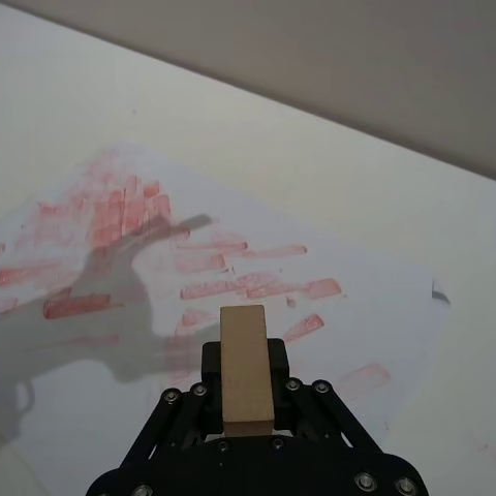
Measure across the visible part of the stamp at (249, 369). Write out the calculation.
Actual span ≈ 1.8 cm
Endpoints: (220, 371), (270, 369)
Apparent span = √((270 − 220)² + (371 − 369)²) = 50 px
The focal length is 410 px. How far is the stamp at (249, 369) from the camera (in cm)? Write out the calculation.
Depth = focal length × actual span ÷ apparent span = 410 × 1.8 ÷ 50 = 14.8 cm
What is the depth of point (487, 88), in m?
0.26
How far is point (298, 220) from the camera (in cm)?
28.5
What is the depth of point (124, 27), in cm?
44.1
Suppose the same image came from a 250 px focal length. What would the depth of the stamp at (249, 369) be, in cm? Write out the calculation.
Depth = focal length × actual span ÷ apparent span = 250 × 1.8 ÷ 50 = 9.0 cm
